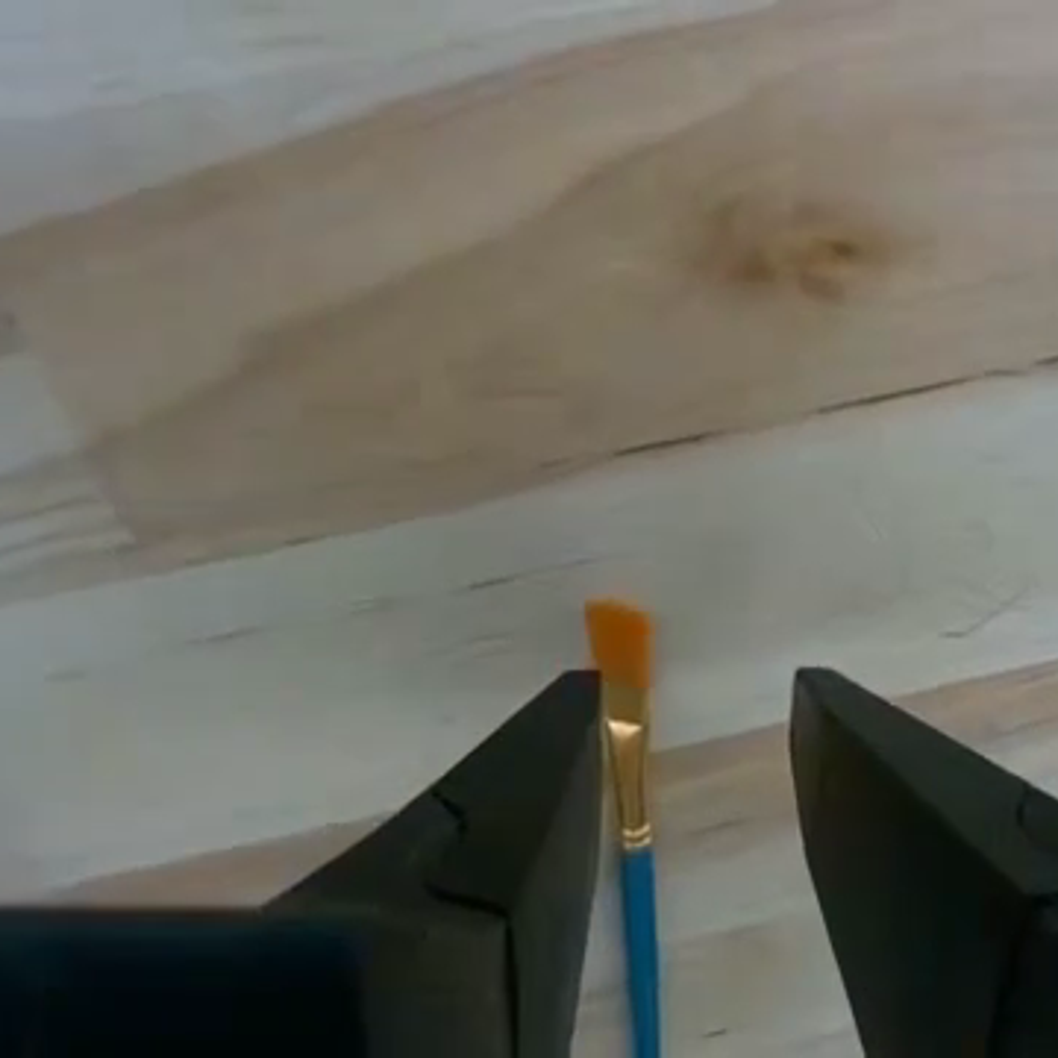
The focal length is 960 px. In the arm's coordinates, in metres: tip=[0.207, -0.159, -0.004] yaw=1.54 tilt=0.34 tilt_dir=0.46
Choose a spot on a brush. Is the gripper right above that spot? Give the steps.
Brush: at (618, 621)
Where the gripper would land: (685, 643)
Gap right in the image ≈ -0.008 m
Gap up in the image ≈ 0.005 m
Image right, in the arm's axes = (cos(yaw), sin(yaw)) = (cos(1.54), sin(1.54)) = (0.031, 1.000)
Image up, in the arm's axes = (-sin(yaw), cos(yaw)) = (-1.000, 0.031)
Move = gap right · image right + gap up · image up = -0.008 · (0.031, 1.000) + 0.005 · (-1.000, 0.031) = (-0.005, -0.008) m
New position = tip + move = (0.207, -0.159) + (-0.005, -0.008) = (0.202, -0.167) m
Length of the move = √((-0.005)² + (-0.008)²) = 0.009 m
Lined up (within 0.02 m)? 0.009 < 0.02, so yes
